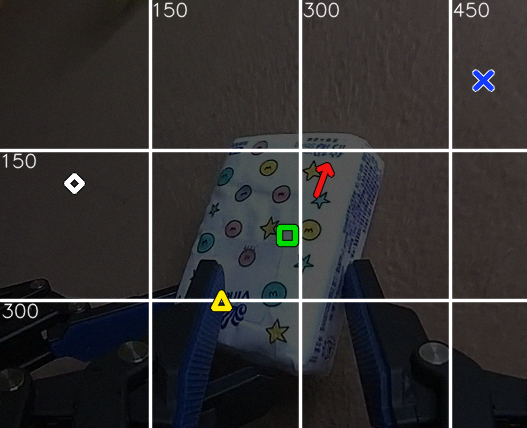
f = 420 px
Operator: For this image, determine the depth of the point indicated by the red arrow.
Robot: 12.6 centimetres
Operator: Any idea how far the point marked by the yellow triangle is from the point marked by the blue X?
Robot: 11.8 centimetres
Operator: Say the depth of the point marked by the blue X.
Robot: 13.4 centimetres
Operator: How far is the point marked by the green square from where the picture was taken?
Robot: 12.3 centimetres
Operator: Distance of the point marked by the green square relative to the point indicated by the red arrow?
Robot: 2.4 centimetres
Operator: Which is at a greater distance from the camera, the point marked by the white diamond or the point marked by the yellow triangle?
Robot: The point marked by the white diamond
